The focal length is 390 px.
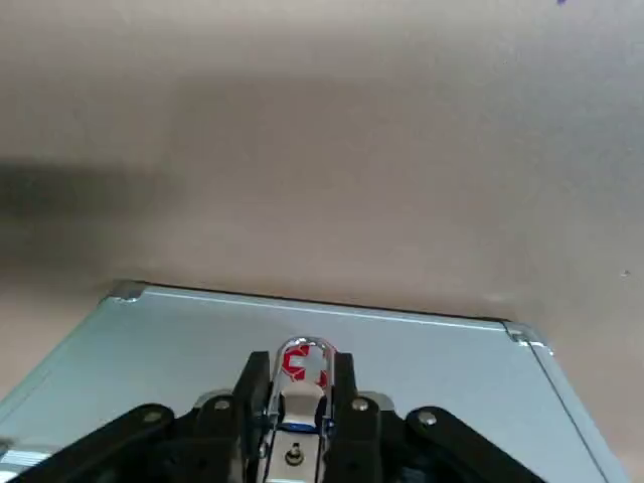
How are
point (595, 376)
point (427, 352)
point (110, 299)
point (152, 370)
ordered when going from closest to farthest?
point (152, 370) → point (427, 352) → point (110, 299) → point (595, 376)

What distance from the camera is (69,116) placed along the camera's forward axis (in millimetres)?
192

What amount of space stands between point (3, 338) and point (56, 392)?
0.160 metres

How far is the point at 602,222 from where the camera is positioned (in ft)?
0.635

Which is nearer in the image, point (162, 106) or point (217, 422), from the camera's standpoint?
point (217, 422)

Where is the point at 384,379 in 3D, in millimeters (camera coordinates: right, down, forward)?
(27, 59, 174)

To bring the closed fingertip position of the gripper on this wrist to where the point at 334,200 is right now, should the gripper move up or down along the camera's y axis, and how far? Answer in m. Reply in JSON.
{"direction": "up", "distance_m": 0.074}

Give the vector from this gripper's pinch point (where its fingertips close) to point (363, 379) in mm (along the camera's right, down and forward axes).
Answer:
(26, 8, 17)

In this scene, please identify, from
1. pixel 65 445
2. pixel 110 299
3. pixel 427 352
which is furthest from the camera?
pixel 110 299

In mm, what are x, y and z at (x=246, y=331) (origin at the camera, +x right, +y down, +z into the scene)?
(-39, 43, 196)

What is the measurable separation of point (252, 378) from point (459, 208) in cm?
13.1

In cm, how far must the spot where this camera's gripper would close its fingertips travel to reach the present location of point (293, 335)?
4.1

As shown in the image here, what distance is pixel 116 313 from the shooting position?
202 mm

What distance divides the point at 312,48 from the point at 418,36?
0.045 m

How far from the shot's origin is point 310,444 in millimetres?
136

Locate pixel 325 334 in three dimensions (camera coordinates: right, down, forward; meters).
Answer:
(0.001, 0.044, 0.197)

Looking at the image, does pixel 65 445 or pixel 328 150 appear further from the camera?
pixel 328 150

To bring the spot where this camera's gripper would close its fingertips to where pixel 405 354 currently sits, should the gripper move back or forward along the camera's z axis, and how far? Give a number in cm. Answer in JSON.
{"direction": "forward", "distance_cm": 3.3}

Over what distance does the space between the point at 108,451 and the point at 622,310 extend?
250 mm

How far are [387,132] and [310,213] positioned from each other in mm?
57

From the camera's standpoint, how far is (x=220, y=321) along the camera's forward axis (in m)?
0.203

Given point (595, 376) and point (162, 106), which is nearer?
point (162, 106)

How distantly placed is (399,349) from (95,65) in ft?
0.649

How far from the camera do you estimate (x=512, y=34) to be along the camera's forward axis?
0.160 metres

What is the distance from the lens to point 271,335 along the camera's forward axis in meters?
0.195

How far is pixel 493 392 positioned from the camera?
0.170 meters

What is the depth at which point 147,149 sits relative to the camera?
0.197 m
